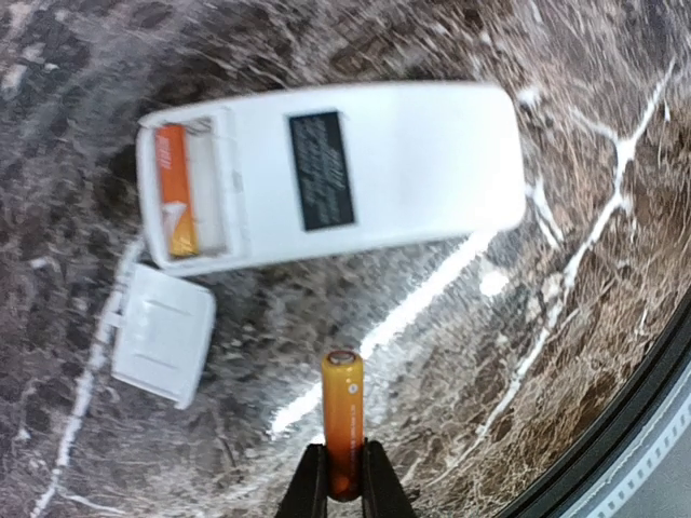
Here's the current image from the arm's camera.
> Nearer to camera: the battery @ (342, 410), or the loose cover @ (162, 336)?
The battery sits closer.
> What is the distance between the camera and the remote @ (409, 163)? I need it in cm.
Approximately 11.3 cm.
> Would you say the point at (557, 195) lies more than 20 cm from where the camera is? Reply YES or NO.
NO
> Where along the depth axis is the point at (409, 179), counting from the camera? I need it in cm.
I'd estimate 11.4 cm.
